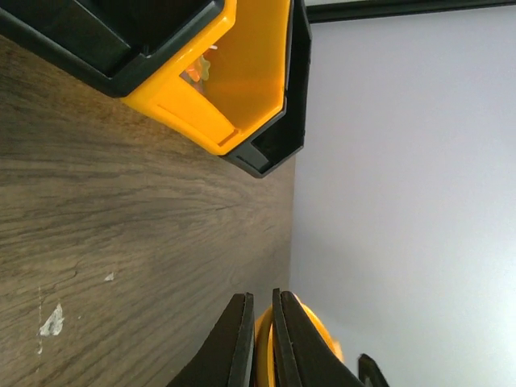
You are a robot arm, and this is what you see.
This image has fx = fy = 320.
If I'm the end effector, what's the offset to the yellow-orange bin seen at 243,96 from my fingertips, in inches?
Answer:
0.6 inches to the left, 1.5 inches up and 7.8 inches forward in the hand's frame.
